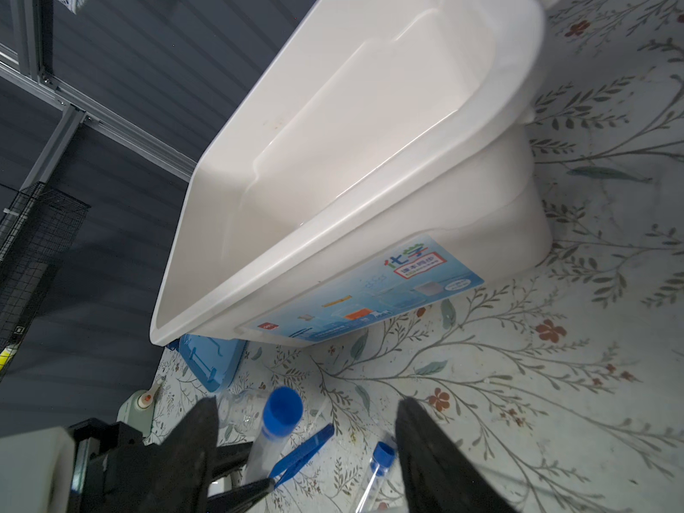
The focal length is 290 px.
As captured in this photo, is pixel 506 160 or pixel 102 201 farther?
pixel 102 201

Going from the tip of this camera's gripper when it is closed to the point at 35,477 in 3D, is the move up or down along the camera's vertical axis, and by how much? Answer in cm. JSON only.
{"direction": "down", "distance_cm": 2.5}

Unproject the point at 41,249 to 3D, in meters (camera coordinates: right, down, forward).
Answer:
(-0.647, -0.013, 0.543)

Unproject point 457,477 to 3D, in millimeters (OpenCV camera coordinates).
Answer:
(25, 46, 68)

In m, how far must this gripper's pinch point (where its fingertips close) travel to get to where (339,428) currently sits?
0.223

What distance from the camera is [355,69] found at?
28.8 centimetres

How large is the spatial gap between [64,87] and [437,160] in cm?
88.8

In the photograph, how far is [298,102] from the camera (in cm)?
30.9

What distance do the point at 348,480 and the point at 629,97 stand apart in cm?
35.7

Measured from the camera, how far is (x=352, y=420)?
28.2cm

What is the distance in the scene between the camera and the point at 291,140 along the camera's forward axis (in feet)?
1.116

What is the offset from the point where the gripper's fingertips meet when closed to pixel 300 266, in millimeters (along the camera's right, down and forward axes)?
(-13, -43, 74)

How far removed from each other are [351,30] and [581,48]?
19.4 cm

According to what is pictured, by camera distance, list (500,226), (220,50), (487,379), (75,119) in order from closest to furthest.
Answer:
(500,226) → (487,379) → (220,50) → (75,119)

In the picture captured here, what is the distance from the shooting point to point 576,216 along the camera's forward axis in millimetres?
225

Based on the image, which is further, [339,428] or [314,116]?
[314,116]

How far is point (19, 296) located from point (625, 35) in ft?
3.103

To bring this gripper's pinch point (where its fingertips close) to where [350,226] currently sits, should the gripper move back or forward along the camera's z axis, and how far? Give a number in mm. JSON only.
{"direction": "forward", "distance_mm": 31}

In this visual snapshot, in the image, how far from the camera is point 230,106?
23.02 inches

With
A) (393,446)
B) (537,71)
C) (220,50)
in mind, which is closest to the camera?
(537,71)

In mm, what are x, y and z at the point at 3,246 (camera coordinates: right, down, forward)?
(-684, -18, 499)

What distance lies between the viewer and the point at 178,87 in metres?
0.552

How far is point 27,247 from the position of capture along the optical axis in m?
0.528

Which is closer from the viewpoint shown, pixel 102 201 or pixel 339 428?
pixel 339 428

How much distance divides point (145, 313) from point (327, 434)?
2.135ft

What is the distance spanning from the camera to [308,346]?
0.356m

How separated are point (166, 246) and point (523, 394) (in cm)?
82.8
